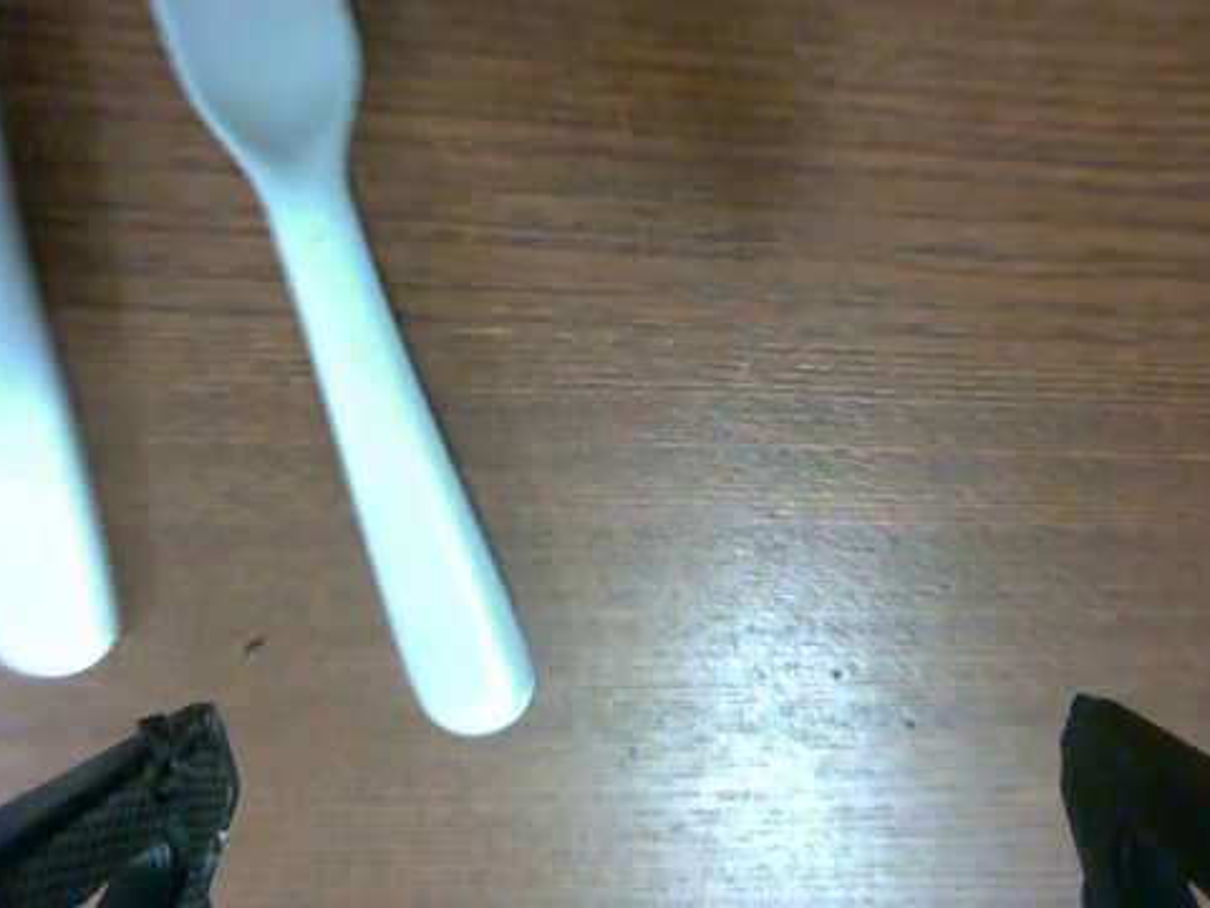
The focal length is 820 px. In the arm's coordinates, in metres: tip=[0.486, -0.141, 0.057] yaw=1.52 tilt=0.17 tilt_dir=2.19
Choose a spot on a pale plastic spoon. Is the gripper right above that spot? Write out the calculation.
Pale plastic spoon: pixel (23, 525)
Where the gripper would land: (583, 533)
Offset right in the picture ≈ -0.093 m
Offset up in the picture ≈ 0.008 m
Picture right, in the arm's axes = (cos(yaw), sin(yaw)) = (cos(1.52), sin(1.52)) = (0.051, 0.999)
Picture up, in the arm's axes = (-sin(yaw), cos(yaw)) = (-0.999, 0.051)
Move = offset right · picture right + offset up · picture up = -0.093 · (0.051, 0.999) + 0.008 · (-0.999, 0.051) = (-0.013, -0.092) m
Target = tip + move = (0.486, -0.141) + (-0.013, -0.092) = (0.473, -0.233) m
Distance to move = √((-0.013)² + (-0.092)²) = 0.093 m
Lined up (within 0.02 m)? 0.093 ≥ 0.02, so no
